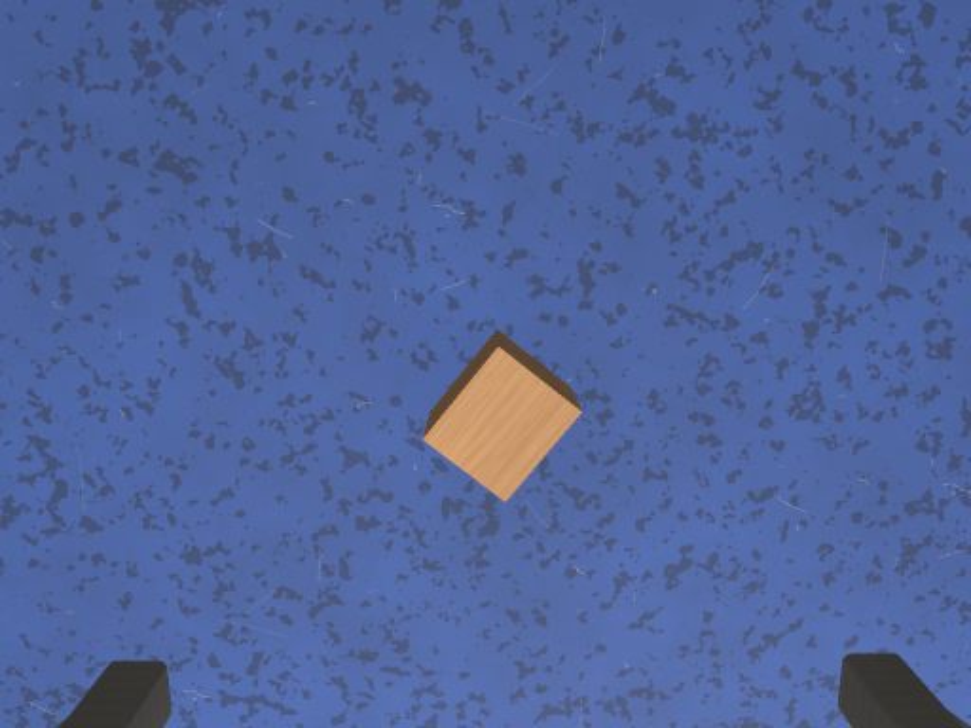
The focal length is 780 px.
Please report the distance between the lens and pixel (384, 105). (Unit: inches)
10.7 inches.
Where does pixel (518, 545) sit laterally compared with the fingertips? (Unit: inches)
Right: 0.4 inches.
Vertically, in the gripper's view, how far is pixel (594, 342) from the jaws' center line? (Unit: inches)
Up: 0.8 inches.
